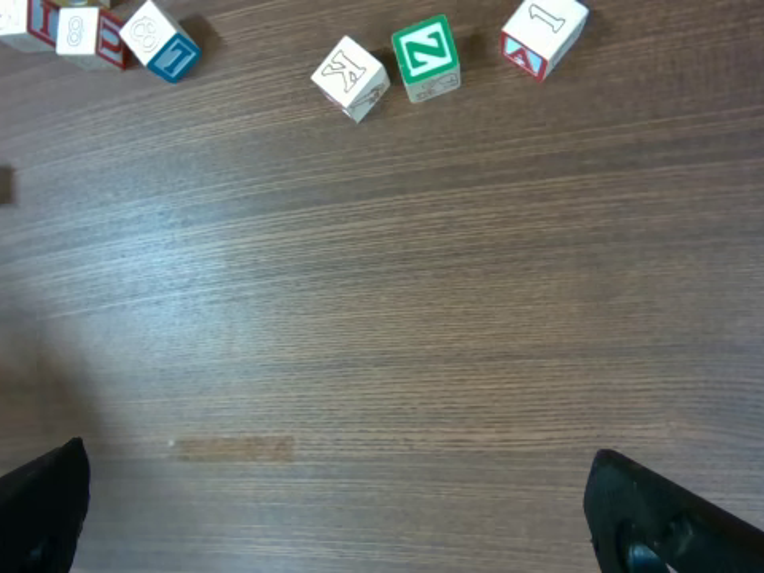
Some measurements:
vertical distance from gripper axis to the cream cube near <350, 77> (gripper frame) (m)? Format: JSON Use signs: + is down. Answer: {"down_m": -0.058}
does the gripper's pointing line pass within 0.044 meters of the green cube near <425, 42>
Format: JSON Answer: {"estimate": false}
Along the gripper's forward direction, how far do the fingertips have left to the cream cube near <350, 77> (m)? Format: JSON Answer: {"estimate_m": 0.230}
In the approach direction, what's the distance between the fingertips and the green cube near <425, 42> (m)? Format: JSON Answer: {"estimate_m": 0.227}
